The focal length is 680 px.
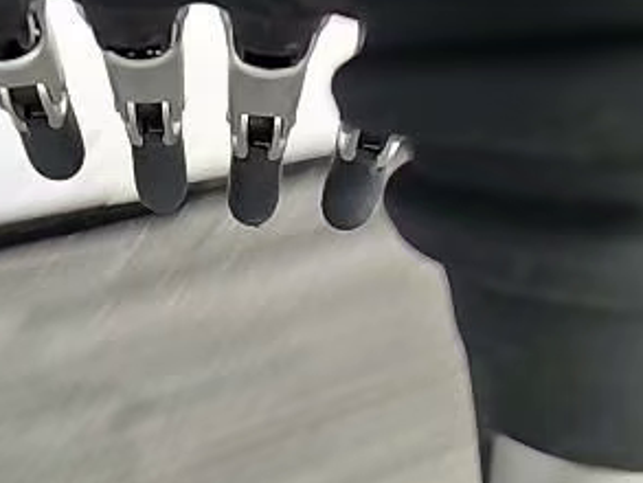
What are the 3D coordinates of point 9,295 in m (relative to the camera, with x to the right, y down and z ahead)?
(-0.288, 0.046, 0.606)

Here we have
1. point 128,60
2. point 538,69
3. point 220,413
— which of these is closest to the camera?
point 538,69

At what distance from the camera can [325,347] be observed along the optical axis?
709 millimetres

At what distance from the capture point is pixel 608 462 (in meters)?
0.067

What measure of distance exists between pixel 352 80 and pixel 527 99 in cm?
1.9

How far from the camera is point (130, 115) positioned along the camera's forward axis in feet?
0.518

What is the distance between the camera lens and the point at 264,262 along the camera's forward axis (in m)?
0.727

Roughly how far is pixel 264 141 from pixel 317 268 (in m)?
0.585

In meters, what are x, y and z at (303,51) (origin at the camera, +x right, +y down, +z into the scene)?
(-0.004, -0.034, 0.137)

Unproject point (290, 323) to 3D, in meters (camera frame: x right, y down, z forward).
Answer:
(-0.031, 0.083, 0.707)

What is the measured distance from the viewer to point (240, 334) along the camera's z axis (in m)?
0.679

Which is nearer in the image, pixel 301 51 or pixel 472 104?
pixel 472 104

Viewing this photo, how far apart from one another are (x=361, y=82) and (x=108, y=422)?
57.8cm

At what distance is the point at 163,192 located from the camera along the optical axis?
0.190m

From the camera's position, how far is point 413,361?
29.23 inches

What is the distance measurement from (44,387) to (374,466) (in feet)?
1.079

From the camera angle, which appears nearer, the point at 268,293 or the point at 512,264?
the point at 512,264

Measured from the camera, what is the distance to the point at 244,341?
67.8 centimetres

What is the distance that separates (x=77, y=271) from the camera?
0.643 meters

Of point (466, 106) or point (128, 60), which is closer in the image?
point (466, 106)

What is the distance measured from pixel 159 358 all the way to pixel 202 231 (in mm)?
148

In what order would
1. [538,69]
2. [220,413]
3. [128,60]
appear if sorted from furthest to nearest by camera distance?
[220,413] → [128,60] → [538,69]
